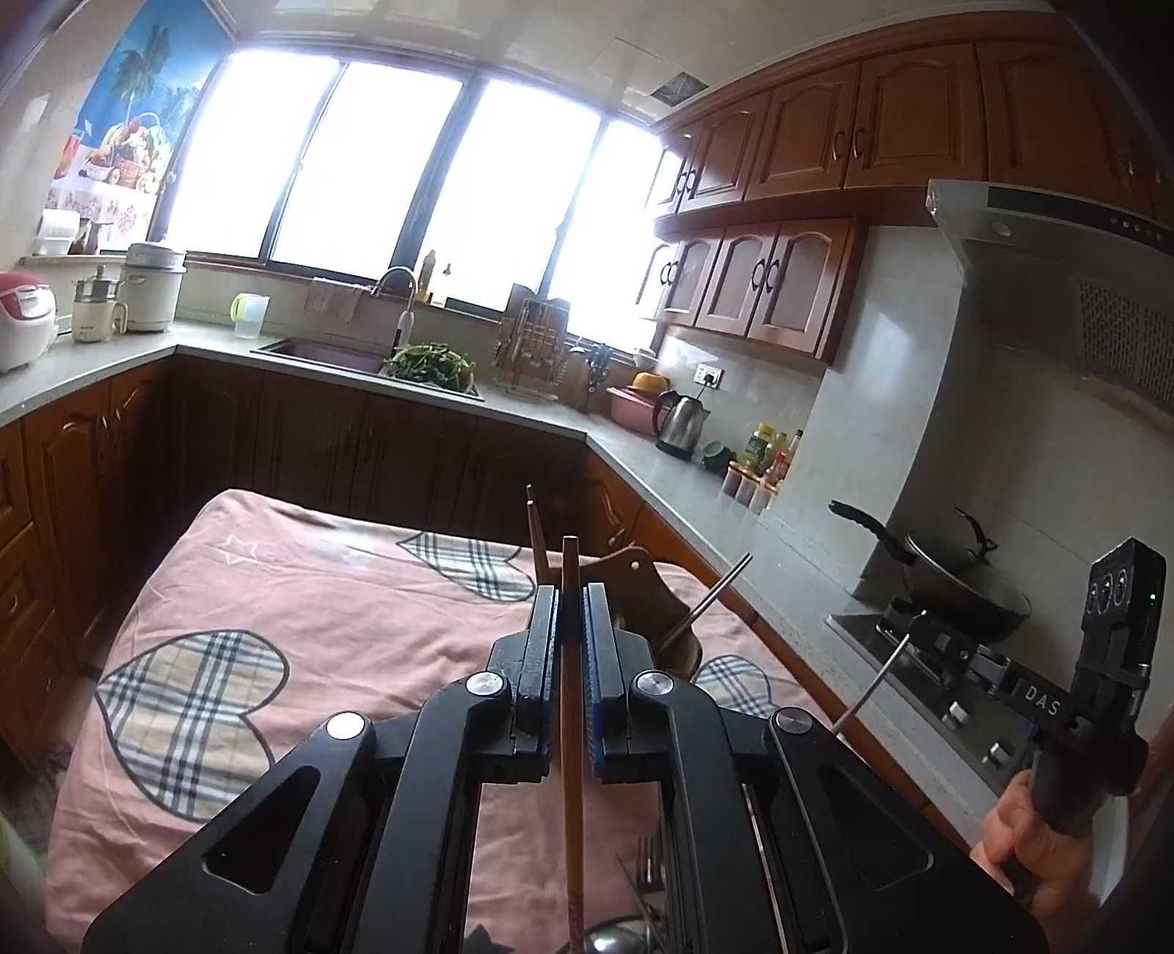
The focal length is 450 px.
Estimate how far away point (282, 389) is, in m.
1.144
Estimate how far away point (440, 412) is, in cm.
132.5
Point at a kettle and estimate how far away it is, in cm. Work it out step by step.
Location: (679, 435)
Endpoints: (653, 413), (700, 433)
Size in the image = sqrt((700 - 653)^2 + (433 - 413)^2) = 51 px
True size ≈ 19.4 cm
Depth = focal length * true size / size in the image = 450 * 19.4 / 51 = 171.2 cm
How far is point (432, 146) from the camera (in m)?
1.576
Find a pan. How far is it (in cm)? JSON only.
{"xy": [943, 568], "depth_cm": 53.3}
